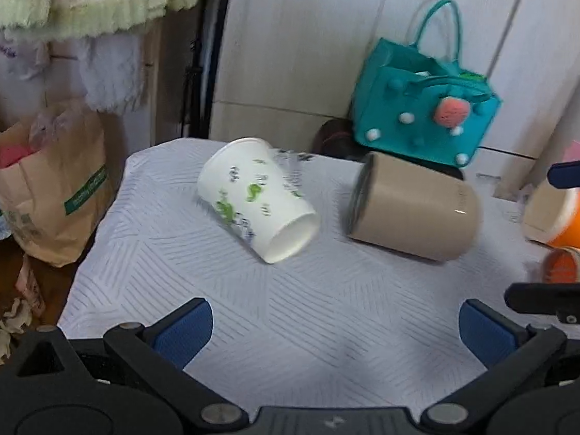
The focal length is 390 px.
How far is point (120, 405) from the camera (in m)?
0.056
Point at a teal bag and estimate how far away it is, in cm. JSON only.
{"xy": [423, 110], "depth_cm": 76.9}
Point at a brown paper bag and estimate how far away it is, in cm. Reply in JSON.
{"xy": [51, 188], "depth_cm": 70.1}
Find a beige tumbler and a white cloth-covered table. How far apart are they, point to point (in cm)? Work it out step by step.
Beige tumbler: at (412, 207), depth: about 30.2 cm
White cloth-covered table: at (327, 332), depth: about 25.8 cm
Offset in the image plane: about 11.0 cm
Depth offset = 30.2 - 25.8 = 4.4 cm
Total distance = sqrt(offset in the image plane^2 + depth offset^2) = sqrt(11.0^2 + 4.4^2) = 11.8 cm
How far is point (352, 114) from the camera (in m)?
0.890
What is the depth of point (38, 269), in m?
0.856
